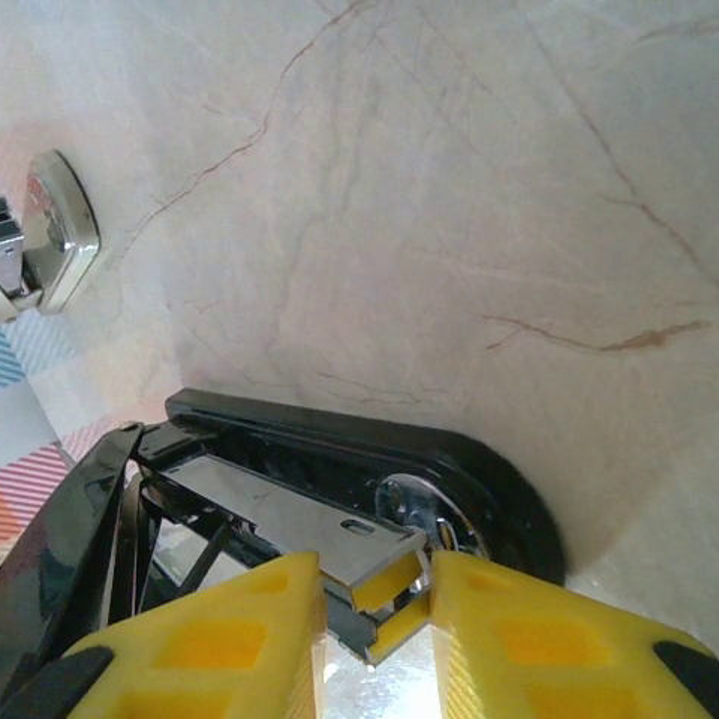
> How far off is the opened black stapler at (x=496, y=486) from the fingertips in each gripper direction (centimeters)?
1.8 right, then 1.5 up, then 0.6 forward
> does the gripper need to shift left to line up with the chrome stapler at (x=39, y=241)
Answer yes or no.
yes
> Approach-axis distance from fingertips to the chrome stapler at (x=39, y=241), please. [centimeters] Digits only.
16.4
